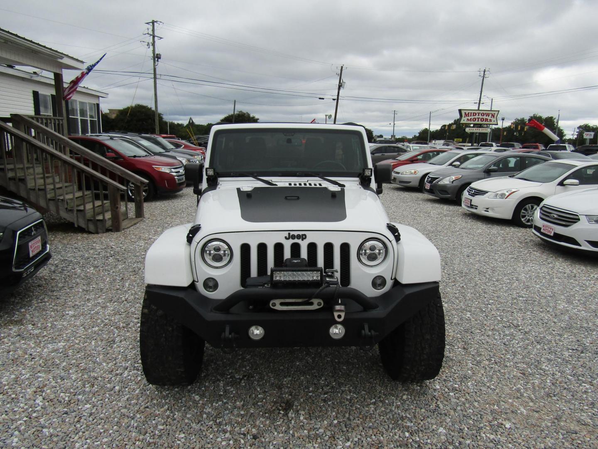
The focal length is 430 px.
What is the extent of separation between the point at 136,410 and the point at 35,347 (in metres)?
1.39

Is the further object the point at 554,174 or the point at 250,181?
the point at 554,174

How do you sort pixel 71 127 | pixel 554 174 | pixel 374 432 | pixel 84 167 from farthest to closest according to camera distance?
pixel 71 127 → pixel 554 174 → pixel 84 167 → pixel 374 432

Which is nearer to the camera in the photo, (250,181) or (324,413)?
(324,413)

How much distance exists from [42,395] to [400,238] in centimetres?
261

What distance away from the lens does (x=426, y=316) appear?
2.75 meters

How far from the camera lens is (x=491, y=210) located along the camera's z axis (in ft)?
29.8

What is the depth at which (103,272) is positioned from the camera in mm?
5488

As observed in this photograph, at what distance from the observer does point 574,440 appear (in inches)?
100

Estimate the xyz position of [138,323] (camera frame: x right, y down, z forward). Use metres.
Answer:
(-1.51, 0.93, 4.02)

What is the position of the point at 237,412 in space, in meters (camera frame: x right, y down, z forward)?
(-0.40, 1.21, 2.76)

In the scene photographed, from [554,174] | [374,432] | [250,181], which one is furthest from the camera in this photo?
[554,174]

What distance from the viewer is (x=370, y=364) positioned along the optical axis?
11.0 feet

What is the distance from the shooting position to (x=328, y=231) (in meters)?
2.62

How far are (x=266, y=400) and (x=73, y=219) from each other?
602cm

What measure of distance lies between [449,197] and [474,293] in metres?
7.19

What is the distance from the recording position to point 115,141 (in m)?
11.9

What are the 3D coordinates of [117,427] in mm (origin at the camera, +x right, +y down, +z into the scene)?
(-1101, 1227, 2602)

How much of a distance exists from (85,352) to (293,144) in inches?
97.3

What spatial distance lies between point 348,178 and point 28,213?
11.3 ft

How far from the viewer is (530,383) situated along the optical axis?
124 inches

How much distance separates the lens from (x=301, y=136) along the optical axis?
392 cm

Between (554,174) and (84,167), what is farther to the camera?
(554,174)
